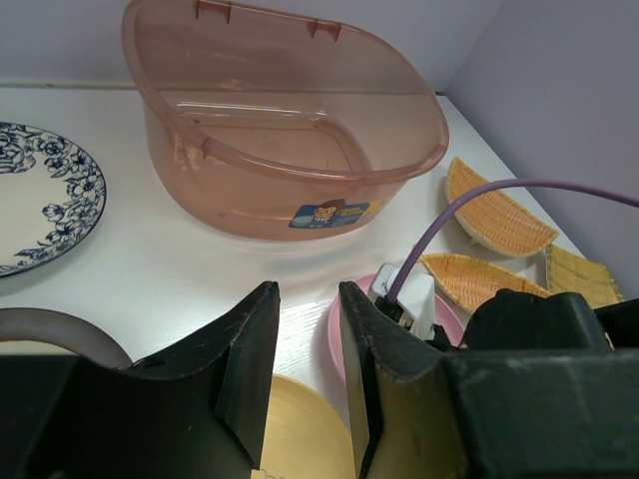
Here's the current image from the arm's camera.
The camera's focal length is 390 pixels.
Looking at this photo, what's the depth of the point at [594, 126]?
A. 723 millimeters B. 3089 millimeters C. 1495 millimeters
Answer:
A
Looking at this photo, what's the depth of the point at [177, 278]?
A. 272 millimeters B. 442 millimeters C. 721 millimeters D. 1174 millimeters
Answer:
B
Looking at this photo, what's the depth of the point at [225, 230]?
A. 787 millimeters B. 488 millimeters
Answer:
B
